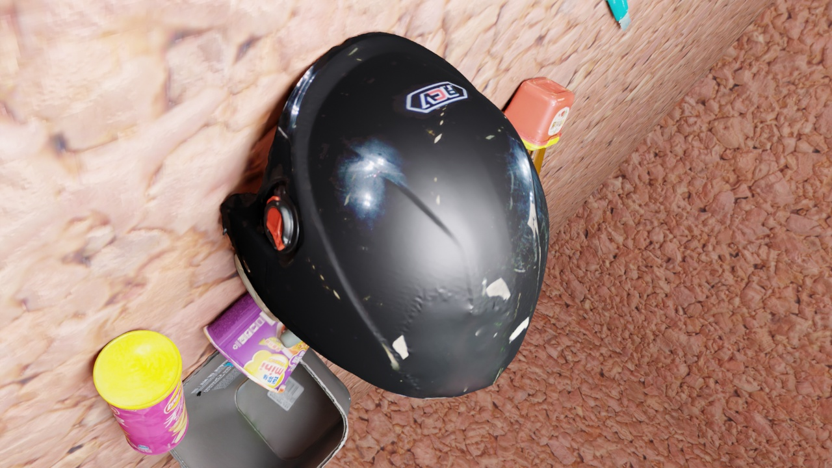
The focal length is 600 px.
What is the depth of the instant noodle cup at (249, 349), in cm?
66.7
